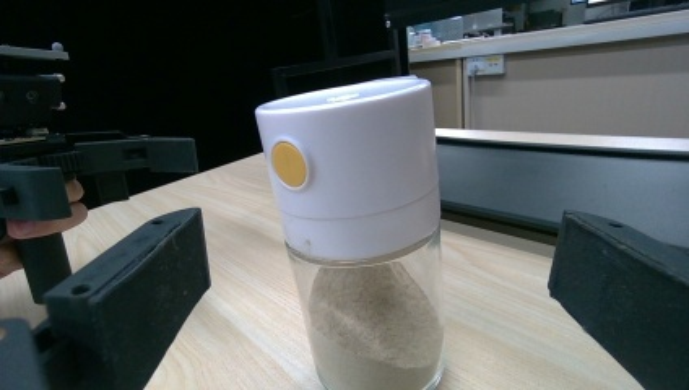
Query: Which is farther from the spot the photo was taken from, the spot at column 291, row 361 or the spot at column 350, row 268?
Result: spot at column 291, row 361
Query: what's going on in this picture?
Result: a clear container of pale grey-brown powder with a white top and a yellow button sits on a light wood table, with dark gripper jaws on either side and someone's fingers holding another black device at the left.
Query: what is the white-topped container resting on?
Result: a light wood table
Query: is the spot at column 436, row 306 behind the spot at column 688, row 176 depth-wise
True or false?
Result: false
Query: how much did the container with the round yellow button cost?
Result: i can't tell its price from the photo.
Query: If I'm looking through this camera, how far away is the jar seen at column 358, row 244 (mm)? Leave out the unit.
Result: 112
